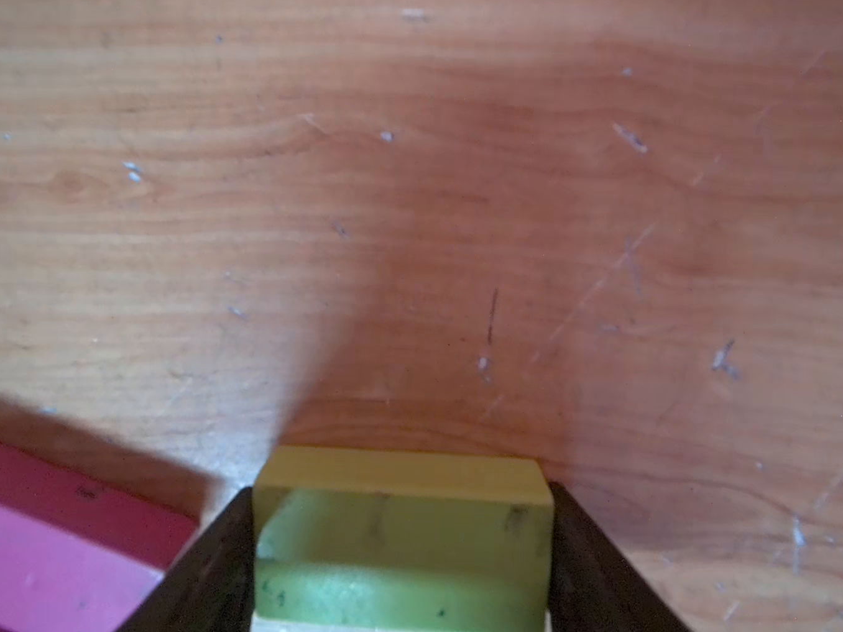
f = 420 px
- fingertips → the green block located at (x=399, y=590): 15 millimeters
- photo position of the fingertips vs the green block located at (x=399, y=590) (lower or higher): higher
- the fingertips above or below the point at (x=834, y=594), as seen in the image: above
